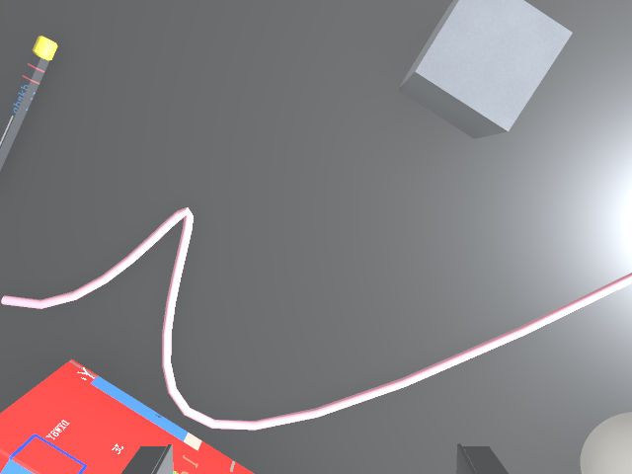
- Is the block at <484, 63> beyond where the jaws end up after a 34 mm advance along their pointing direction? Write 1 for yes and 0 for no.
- 1
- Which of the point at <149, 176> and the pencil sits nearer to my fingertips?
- the point at <149, 176>
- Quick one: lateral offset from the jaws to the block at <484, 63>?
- right 66 mm
